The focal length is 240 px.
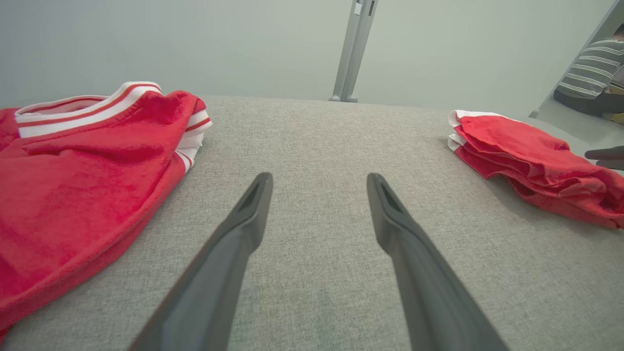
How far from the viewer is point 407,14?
2.073ft

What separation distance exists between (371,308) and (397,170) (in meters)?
0.141

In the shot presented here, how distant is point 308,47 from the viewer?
0.606m

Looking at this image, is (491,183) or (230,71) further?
(230,71)

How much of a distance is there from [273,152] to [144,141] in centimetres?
10.8

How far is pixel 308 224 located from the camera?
0.587 feet

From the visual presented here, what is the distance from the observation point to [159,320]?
53 mm

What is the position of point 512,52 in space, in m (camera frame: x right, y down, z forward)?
(0.679, -0.391, 0.774)

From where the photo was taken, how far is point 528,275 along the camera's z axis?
17.6 cm

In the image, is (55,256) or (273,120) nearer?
(55,256)

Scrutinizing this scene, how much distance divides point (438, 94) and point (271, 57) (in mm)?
586

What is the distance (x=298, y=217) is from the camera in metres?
0.182

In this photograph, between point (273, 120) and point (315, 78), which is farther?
point (315, 78)

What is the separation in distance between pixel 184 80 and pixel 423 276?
64.9cm

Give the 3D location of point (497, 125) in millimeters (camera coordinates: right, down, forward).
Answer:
(218, -50, 273)

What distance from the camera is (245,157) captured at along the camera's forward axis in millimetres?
224

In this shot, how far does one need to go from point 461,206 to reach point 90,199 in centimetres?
29.2

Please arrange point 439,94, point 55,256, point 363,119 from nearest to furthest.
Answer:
1. point 55,256
2. point 363,119
3. point 439,94

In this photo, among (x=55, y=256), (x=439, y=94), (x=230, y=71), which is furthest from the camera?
(x=439, y=94)

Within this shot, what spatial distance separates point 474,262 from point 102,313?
0.242 metres

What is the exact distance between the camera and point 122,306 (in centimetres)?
12.1

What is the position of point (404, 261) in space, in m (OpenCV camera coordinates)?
(0.029, 0.029, 0.073)

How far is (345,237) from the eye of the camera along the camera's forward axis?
176mm
